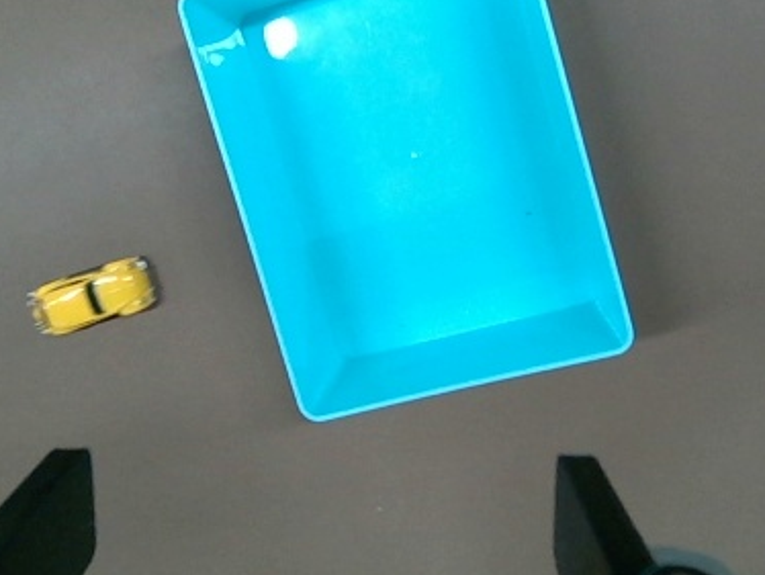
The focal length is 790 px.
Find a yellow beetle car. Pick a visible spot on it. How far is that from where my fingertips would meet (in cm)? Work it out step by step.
Where the fingertips would meet: pixel (331, 473), depth ≈ 16.4 cm
Yellow beetle car: pixel (117, 289), depth ≈ 65.6 cm
Forward = object depth - fingertip depth = 65.6 - 16.4 = 49.2 cm
Right of the fingertips ≈ -21.0 cm
Down from the fingertips ≈ 2.7 cm
Distance = √(forward² + right² + down²) = √(49.2² + (-21.0)² + 2.7²) = 53.6 cm
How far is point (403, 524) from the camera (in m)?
0.667
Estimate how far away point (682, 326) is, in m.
0.615
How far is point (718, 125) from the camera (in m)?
0.594
